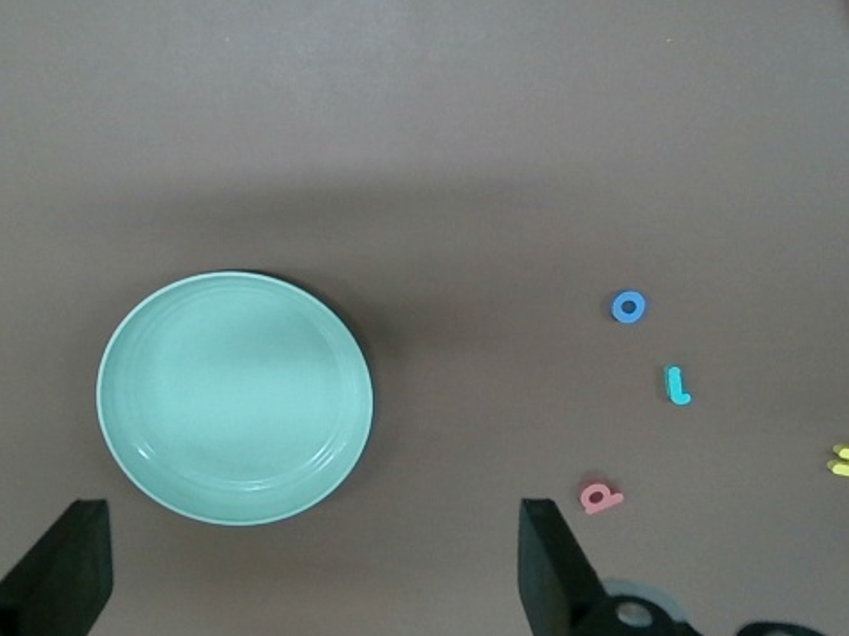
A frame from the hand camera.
Give me the width of the blue plate located at (234, 380), please. (in cm) Round it. Don't use digits.
=> twenty centimetres
